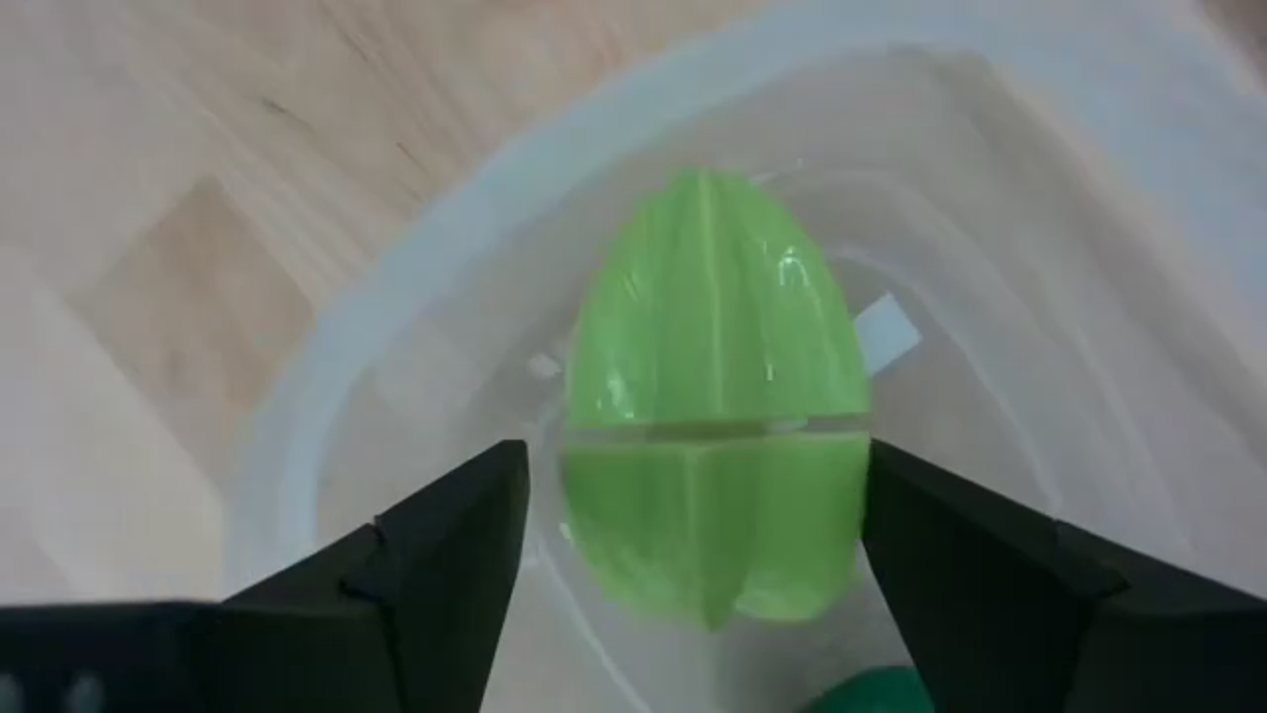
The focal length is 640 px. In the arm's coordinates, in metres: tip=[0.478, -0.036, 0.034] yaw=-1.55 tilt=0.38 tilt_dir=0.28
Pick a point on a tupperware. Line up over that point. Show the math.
Tupperware: pixel (396, 357)
Going straight down, the gripper lands at: (697, 474)
Error right in the image ≈ -0.069 m
Error up in the image ≈ 0.020 m
Image right, in the arm's axes = (cos(yaw), sin(yaw)) = (cos(-1.55), sin(-1.55)) = (0.021, -1.000)
Image up, in the arm's axes = (-sin(yaw), cos(yaw)) = (1.000, 0.021)
Move = error right · image right + error up · image up = -0.069 · (0.021, -1.000) + 0.020 · (1.000, 0.021) = (0.019, 0.069) m
Target = tip + move = (0.478, -0.036) + (0.019, 0.069) = (0.497, 0.033) m
Length of the move = √(0.019² + 0.069²) = 0.072 m
Lined up before the move (within 0.02 m)? 0.072 ≥ 0.02, so no
